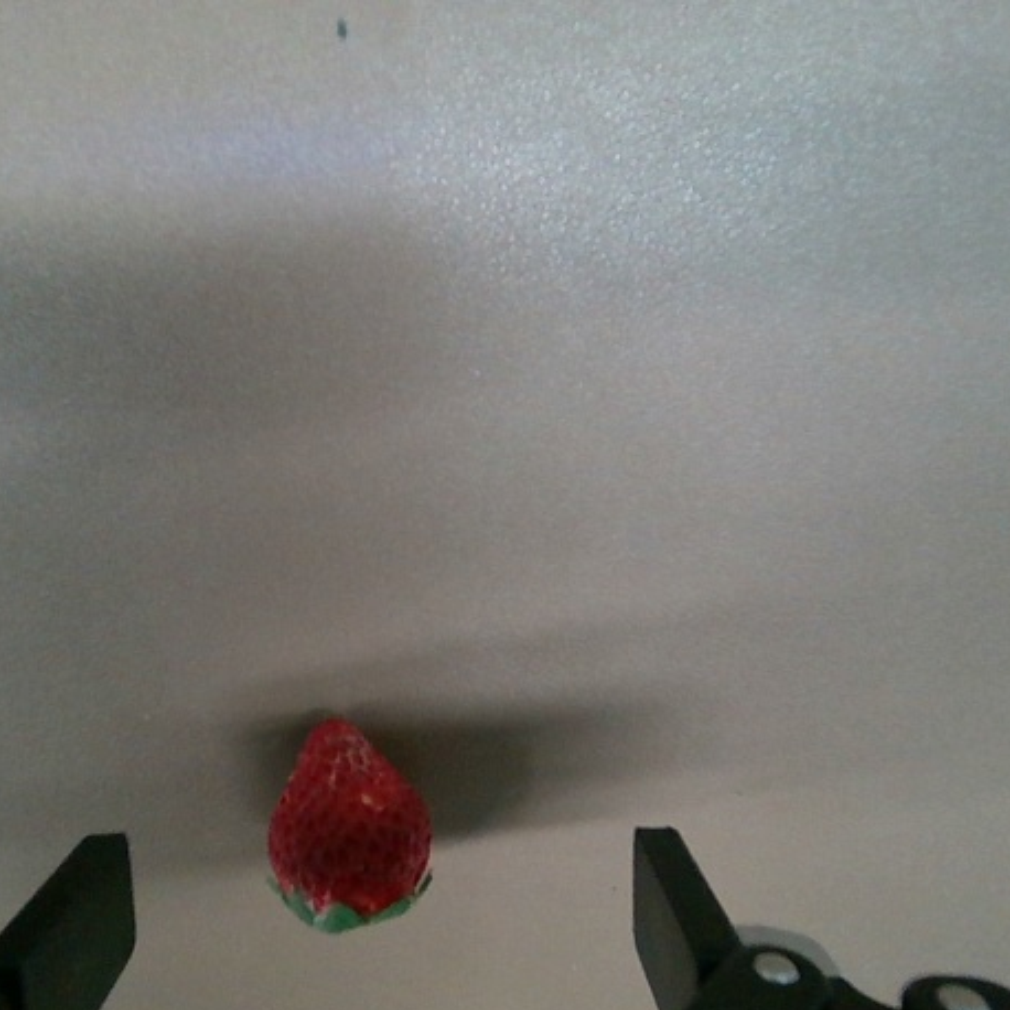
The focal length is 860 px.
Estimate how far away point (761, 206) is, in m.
0.142
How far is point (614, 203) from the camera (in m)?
0.141
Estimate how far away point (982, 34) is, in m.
0.135
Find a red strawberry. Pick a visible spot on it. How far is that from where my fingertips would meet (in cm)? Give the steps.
Where the fingertips would meet: at (383, 843), depth ≈ 16.4 cm
Red strawberry: at (349, 832), depth ≈ 15.3 cm
Ahead = object depth − fingertip depth = 15.3 − 16.4 = -1.1 cm
Right of the fingertips ≈ -0.5 cm
Down from the fingertips ≈ -0.6 cm
Distance = √(ahead² + right² + down²) = √((-1.1)² + (-0.5)² + (-0.6)²) = 1.3 cm
